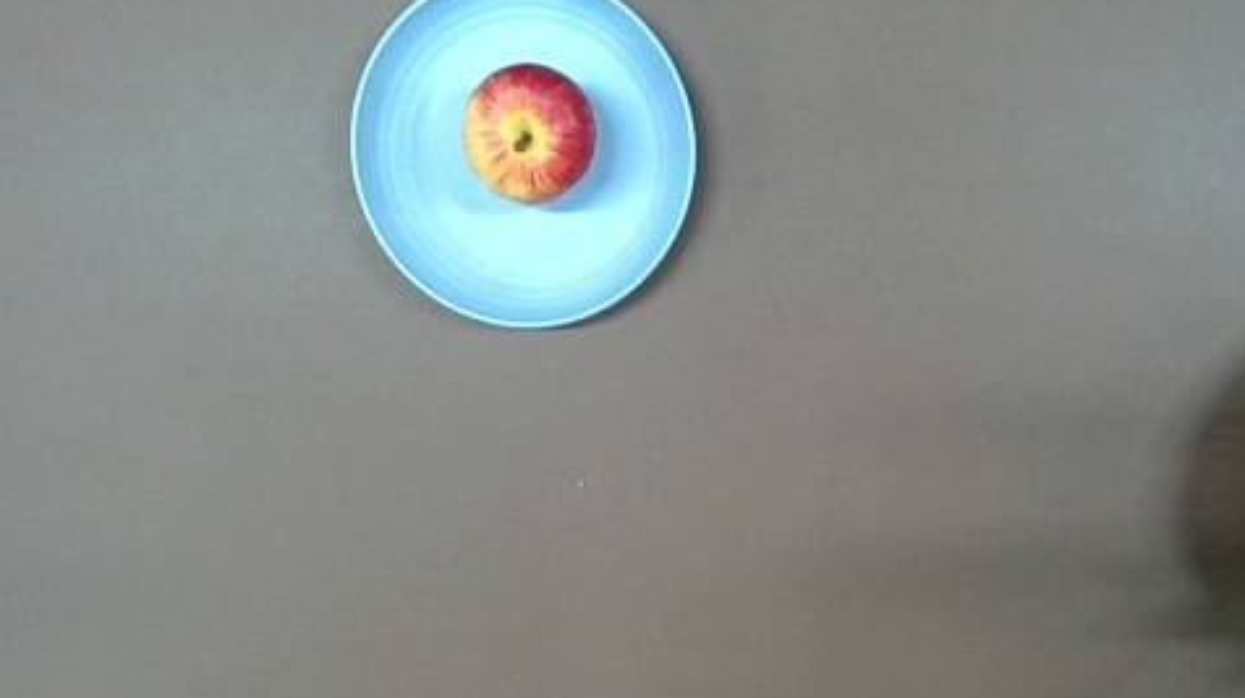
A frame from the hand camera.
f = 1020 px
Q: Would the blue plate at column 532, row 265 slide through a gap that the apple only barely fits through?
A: no
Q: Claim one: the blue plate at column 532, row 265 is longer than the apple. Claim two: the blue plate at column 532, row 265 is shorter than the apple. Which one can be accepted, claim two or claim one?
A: claim one
